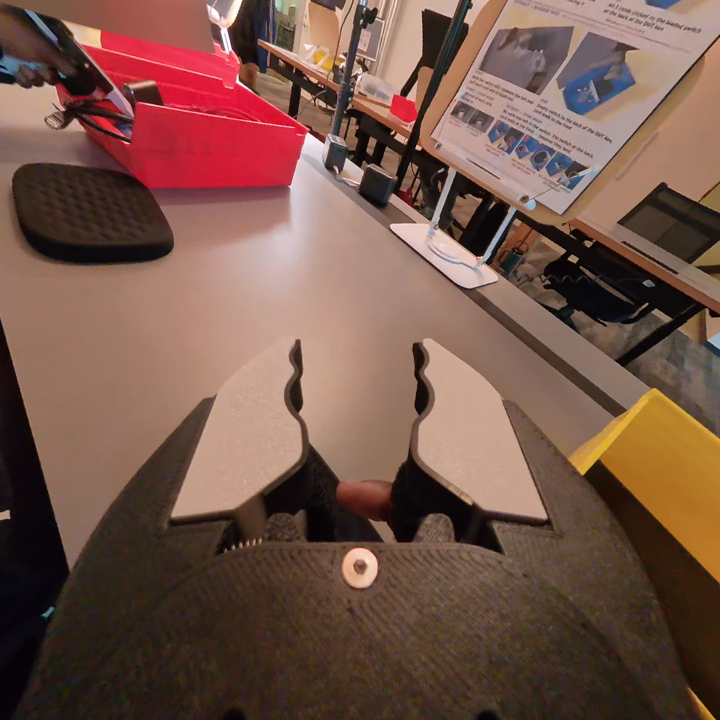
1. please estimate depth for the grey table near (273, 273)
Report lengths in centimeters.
39.6 cm
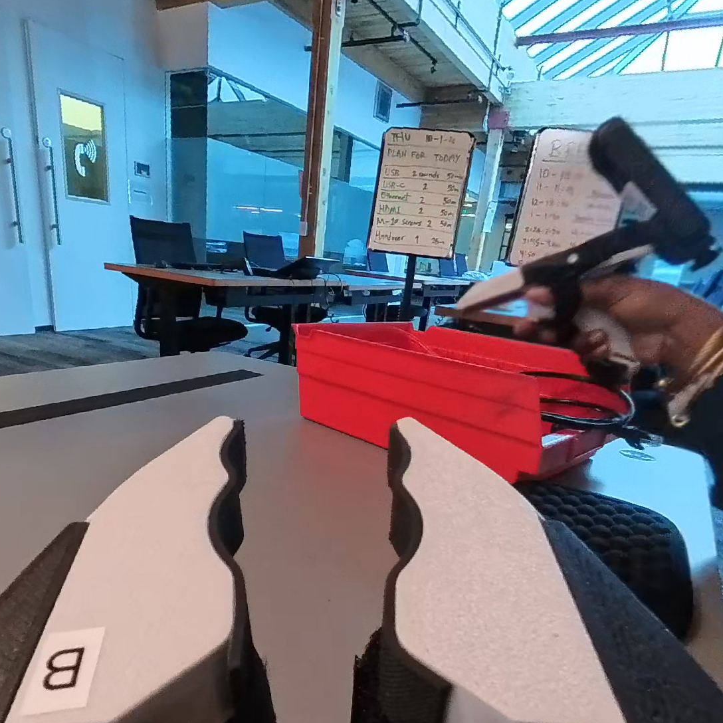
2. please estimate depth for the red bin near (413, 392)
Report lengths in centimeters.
48.8 cm
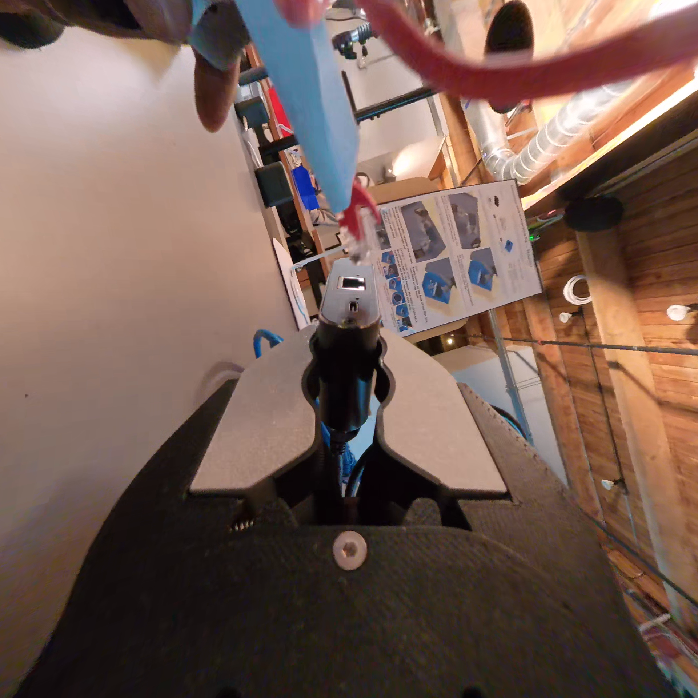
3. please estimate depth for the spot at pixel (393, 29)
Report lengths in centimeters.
6.3 cm
